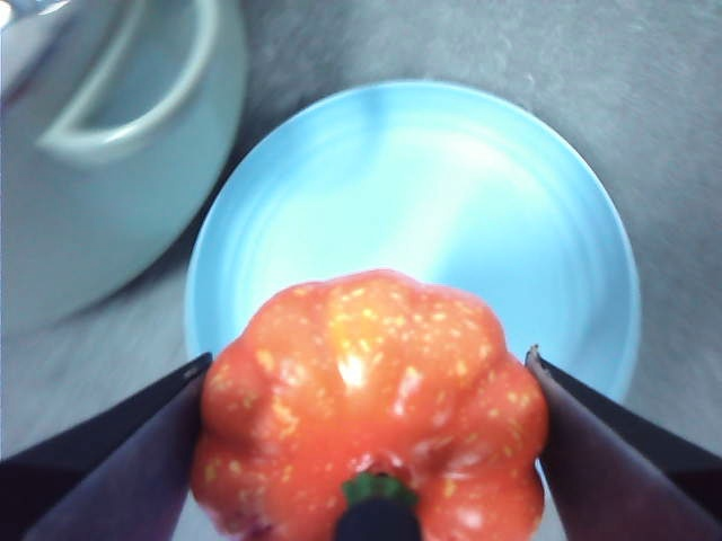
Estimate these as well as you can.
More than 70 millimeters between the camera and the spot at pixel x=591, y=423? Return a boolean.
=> true
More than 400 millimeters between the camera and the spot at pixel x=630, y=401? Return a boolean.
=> false
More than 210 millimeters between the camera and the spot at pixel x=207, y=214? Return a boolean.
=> true
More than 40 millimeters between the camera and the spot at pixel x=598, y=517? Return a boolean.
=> true
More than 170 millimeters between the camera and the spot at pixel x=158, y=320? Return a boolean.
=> true
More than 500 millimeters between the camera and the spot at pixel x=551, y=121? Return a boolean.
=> false
